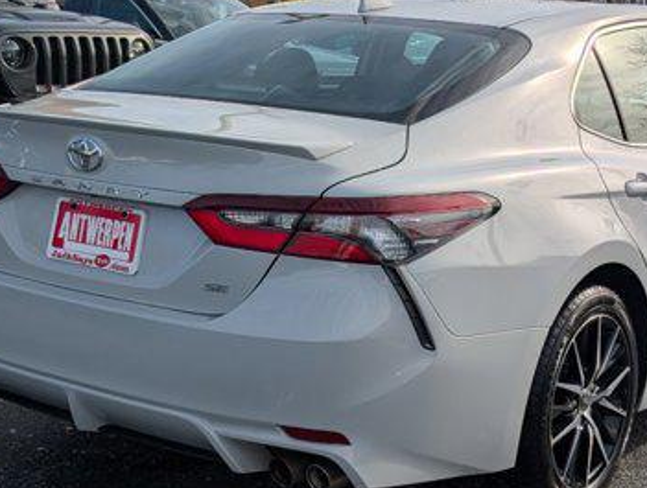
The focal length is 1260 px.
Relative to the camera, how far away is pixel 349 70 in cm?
391

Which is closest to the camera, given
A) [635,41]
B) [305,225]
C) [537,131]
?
[305,225]

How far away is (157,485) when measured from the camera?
13.4 feet

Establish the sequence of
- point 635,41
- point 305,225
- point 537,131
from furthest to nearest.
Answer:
1. point 635,41
2. point 537,131
3. point 305,225

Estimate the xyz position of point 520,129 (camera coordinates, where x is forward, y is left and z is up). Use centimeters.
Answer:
(363, -57, 33)

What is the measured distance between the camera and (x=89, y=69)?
360 inches

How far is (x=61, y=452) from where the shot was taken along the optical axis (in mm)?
4397

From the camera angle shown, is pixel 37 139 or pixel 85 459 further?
pixel 85 459

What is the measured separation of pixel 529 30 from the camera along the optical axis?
158 inches

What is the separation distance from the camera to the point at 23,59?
8.66m

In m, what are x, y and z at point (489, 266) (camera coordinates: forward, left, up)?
(3.27, -0.43, -0.06)

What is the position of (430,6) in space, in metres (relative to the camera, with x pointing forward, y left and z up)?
(4.49, -0.38, 0.85)

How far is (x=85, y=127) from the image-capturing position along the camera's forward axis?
11.6 feet

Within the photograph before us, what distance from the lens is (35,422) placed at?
4.68 metres

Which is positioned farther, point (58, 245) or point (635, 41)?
point (635, 41)

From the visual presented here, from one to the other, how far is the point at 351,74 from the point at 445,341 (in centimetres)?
106

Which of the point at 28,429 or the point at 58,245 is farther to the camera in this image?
the point at 28,429

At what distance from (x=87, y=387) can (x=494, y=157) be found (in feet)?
4.18

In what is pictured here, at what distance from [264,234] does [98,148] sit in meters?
0.59

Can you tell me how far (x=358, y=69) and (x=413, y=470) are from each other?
4.32 ft

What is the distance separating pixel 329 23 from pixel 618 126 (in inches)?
41.9

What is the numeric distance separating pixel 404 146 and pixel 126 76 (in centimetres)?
129

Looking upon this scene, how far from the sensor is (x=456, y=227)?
10.6ft
